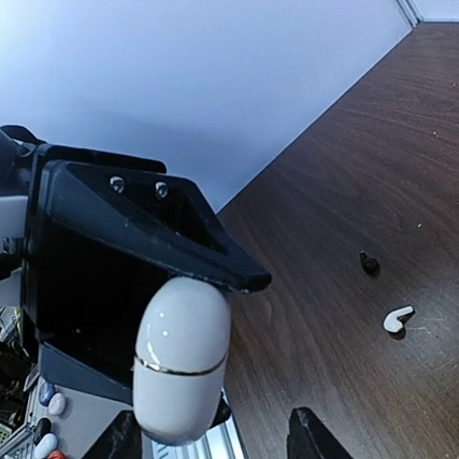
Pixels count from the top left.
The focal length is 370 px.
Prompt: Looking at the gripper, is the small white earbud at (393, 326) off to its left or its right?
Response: right

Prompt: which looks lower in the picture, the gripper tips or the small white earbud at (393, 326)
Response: the gripper tips

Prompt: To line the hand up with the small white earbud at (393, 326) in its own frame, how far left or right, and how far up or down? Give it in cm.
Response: right by 16.4 centimeters, down by 10.7 centimeters

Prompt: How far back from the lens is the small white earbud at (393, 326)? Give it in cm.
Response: 29.3 centimeters

